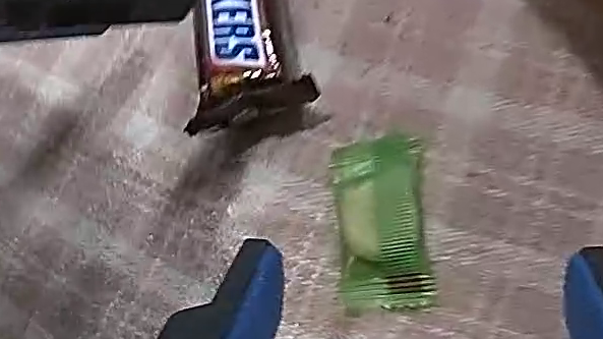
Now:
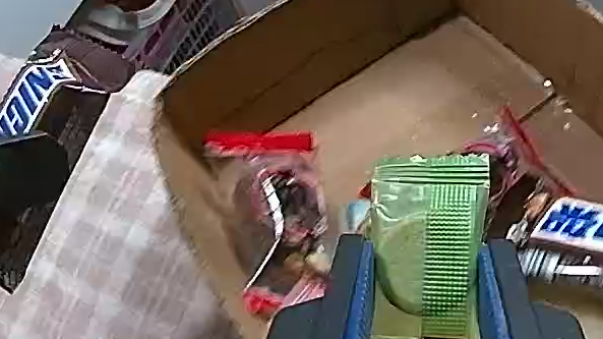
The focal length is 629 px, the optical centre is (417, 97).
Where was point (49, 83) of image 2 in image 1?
moved
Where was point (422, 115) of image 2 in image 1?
out of view
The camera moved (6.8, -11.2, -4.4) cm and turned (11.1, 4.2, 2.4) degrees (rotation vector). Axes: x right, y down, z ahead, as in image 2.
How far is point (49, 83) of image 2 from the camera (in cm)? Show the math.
Match in image 1: it moved, so can't triangulate
Estimated depth ≈ 15.2 cm
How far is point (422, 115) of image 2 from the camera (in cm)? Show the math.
Match in image 1: out of view, so can't triangulate
Estimated depth ≈ 29.6 cm
